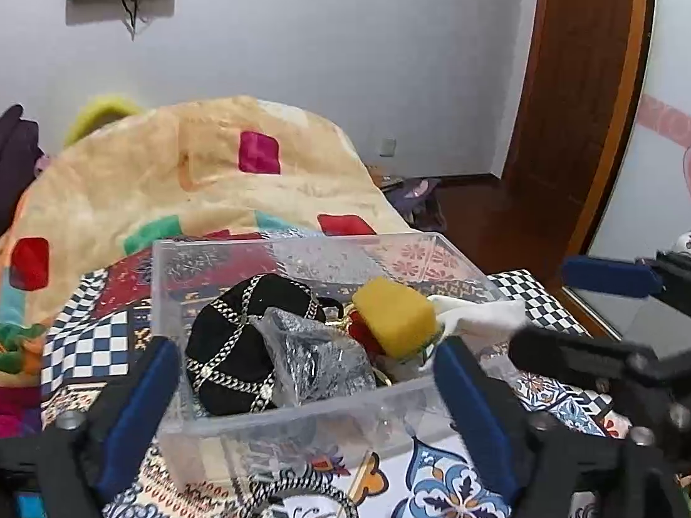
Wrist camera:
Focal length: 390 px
Q1. Can you estimate how wide the yellow sponge at column 399, row 317 actually is?
a. 0.04 m
b. 0.06 m
A1. a. 0.04 m

Q2. The yellow sponge at column 399, row 317 is how far from the camera?
a. 0.11 m
b. 0.23 m
c. 0.02 m
d. 0.05 m
A2. b. 0.23 m

